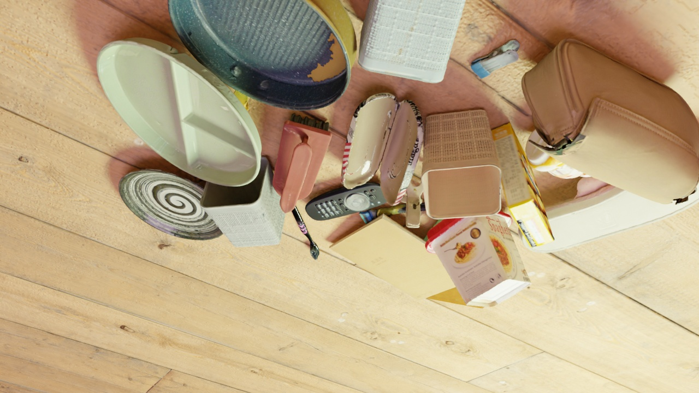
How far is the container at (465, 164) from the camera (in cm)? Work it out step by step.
Edge pixels: (461, 111), (461, 218)
Physical span parallel to the image plane ≈ 13.4 cm
Span in the image = 218 - 111 = 107 px
Focal length ≈ 500 px
Distance = focal length · physical span / span in the image = 500 · 13.4 / 107 = 62.6 cm
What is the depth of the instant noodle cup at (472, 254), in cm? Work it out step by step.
Edge pixels: (458, 218), (490, 306)
Physical span parallel to the image plane ≈ 13.8 cm
Span in the image = √((490 - 458)² + (306 - 218)²) = 94 px
Distance = focal length · physical span / span in the image = 500 · 13.8 / 94 = 73.4 cm
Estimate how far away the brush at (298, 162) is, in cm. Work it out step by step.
Edge pixels: (311, 117), (285, 212)
Physical span parallel to the image plane ≈ 13.6 cm
Span in the image = √((311 - 285)² + (212 - 117)²) = 98 px
Distance = focal length · physical span / span in the image = 500 · 13.6 / 98 = 69.4 cm
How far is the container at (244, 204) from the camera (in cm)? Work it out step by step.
Edge pixels: (264, 156), (235, 246)
Physical span parallel to the image plane ≈ 14.0 cm
Span in the image = √((264 - 235)² + (246 - 156)²) = 95 px
Distance = focal length · physical span / span in the image = 500 · 14.0 / 95 = 73.7 cm
